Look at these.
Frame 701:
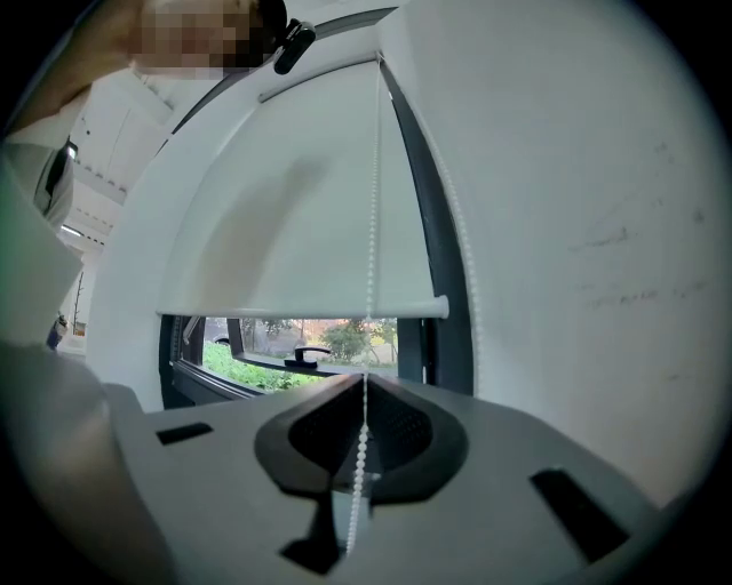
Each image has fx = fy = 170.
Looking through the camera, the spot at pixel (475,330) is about 15.6 cm away.
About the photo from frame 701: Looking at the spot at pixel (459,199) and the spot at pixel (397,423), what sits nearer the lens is the spot at pixel (397,423).
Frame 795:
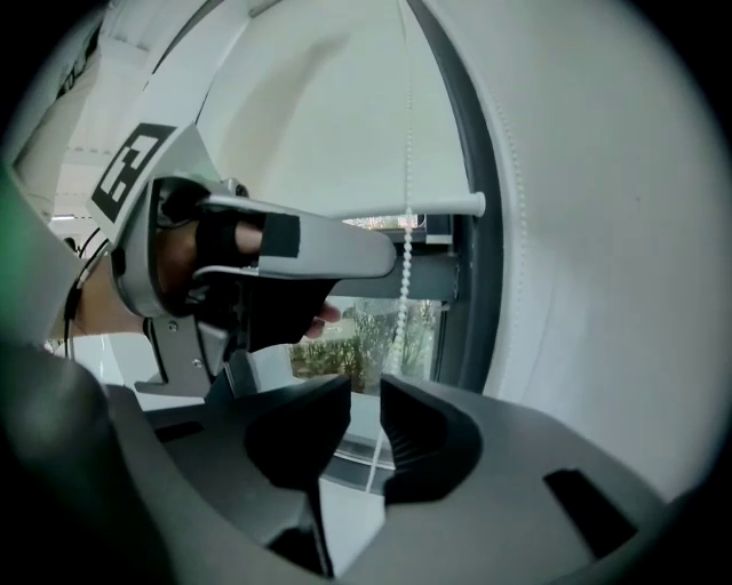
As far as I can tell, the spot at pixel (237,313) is 10.8 cm from the camera.
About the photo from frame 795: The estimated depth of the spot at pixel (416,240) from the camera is 21.0 cm.
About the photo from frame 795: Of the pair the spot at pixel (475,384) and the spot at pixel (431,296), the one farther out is the spot at pixel (431,296).
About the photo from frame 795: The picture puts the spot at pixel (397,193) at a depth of 16.3 cm.
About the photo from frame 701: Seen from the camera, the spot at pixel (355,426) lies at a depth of 8.9 cm.
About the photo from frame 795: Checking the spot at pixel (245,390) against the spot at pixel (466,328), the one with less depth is the spot at pixel (466,328).
